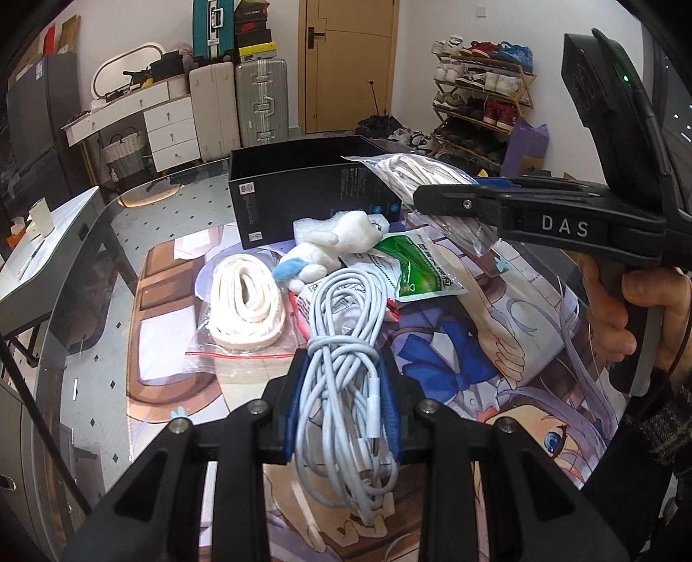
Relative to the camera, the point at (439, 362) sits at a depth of 173mm.
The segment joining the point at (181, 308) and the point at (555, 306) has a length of 361mm.
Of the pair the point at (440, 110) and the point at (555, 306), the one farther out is the point at (440, 110).
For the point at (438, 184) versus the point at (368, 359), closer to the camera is the point at (368, 359).
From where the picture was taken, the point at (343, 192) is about 246mm away.
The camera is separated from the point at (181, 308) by 194mm.
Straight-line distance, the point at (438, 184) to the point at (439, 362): 117mm.
